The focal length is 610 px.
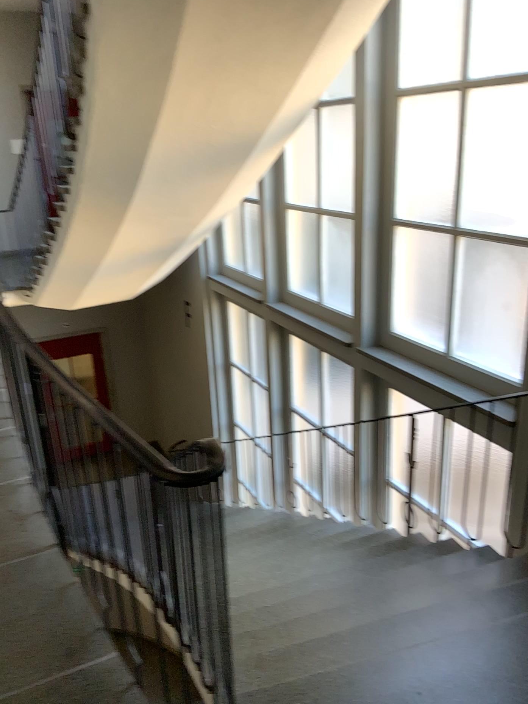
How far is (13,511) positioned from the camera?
2.80m

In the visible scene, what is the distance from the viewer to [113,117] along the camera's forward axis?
364 cm

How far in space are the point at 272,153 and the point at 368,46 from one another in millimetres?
983

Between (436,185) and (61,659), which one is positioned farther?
(436,185)

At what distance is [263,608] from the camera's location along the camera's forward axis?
285cm

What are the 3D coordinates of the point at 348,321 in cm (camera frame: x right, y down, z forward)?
(67, -24, 475)

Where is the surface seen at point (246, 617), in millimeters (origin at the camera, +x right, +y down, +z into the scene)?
(-79, 1205, 2770)

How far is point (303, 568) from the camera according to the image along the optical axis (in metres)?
3.50

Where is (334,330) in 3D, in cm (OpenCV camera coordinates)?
(57, -18, 490)

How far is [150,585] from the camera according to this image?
2.02 metres

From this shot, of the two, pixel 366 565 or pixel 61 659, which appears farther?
pixel 366 565

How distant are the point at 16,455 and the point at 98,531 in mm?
1307

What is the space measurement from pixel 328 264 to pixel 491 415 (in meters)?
1.76

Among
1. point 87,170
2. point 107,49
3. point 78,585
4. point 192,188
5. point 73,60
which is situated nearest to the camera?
point 78,585

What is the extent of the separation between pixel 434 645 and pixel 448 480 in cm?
164

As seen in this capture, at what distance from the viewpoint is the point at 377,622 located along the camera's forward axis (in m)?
2.34

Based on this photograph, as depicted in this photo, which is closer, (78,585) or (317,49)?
(78,585)

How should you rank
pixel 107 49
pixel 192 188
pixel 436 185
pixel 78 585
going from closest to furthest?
pixel 78 585 < pixel 107 49 < pixel 436 185 < pixel 192 188

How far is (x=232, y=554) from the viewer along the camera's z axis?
162 inches

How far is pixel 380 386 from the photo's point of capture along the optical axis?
190 inches

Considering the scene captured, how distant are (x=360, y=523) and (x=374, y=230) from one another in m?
2.24

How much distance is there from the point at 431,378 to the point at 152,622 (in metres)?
2.97

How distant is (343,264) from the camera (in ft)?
15.1
